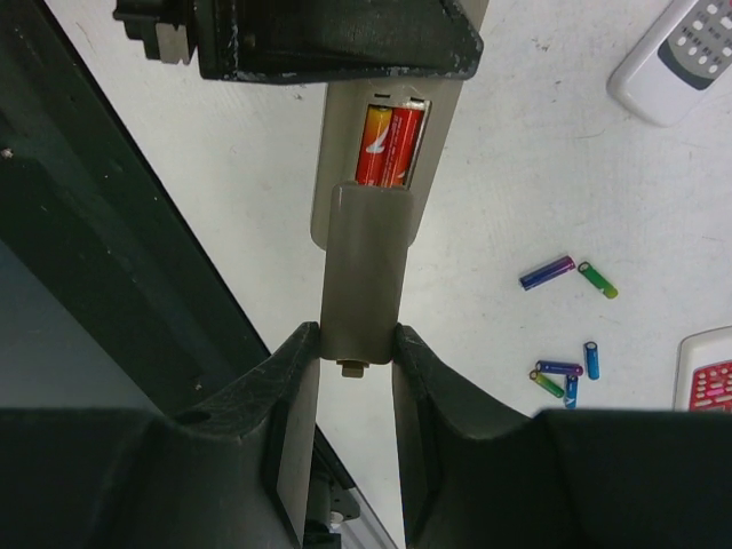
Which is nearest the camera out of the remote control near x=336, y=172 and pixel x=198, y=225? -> the remote control near x=336, y=172
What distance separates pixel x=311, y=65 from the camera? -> approx. 12.9 cm
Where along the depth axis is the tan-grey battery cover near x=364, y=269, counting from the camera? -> approx. 13.5 cm
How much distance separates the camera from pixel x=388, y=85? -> approx. 15.3 cm
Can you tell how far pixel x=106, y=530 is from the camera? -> approx. 3.0 cm
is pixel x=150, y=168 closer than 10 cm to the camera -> no
